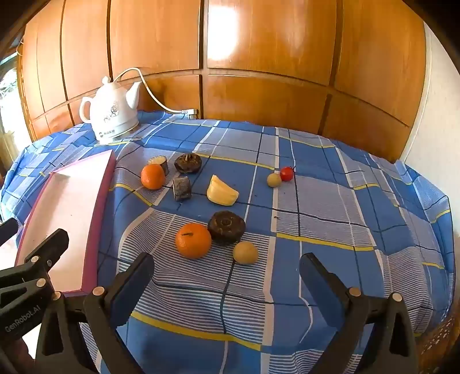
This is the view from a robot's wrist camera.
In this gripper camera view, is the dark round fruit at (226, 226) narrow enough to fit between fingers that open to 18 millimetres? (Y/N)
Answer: N
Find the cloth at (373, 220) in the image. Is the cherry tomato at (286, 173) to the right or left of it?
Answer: left
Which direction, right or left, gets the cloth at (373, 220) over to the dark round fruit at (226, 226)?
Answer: left
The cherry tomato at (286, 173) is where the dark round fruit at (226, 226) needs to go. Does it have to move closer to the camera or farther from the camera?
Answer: farther
